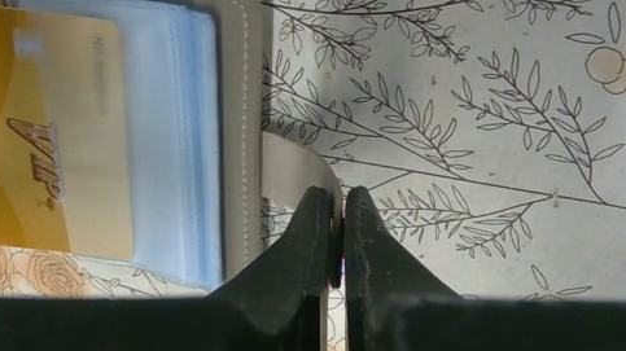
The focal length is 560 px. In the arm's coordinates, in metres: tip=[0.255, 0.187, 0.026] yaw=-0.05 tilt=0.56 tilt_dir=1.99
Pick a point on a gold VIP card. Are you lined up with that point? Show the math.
Gold VIP card: pixel (35, 79)
Where the gripper would land: (359, 164)
Offset right in the image ≈ -0.094 m
Offset up in the image ≈ 0.025 m
Image right, in the arm's axes = (cos(yaw), sin(yaw)) = (cos(-0.05), sin(-0.05)) = (0.999, -0.050)
Image up, in the arm's axes = (-sin(yaw), cos(yaw)) = (0.050, 0.999)
Move = offset right * image right + offset up * image up = -0.094 * (0.999, -0.050) + 0.025 * (0.050, 0.999) = (-0.093, 0.030) m
New position = tip + move = (0.255, 0.187) + (-0.093, 0.030) = (0.162, 0.217) m
Distance to move = sqrt((-0.093)^2 + 0.030^2) = 0.098 m
Lined up (within 0.02 m)? 0.098 >= 0.02, so no
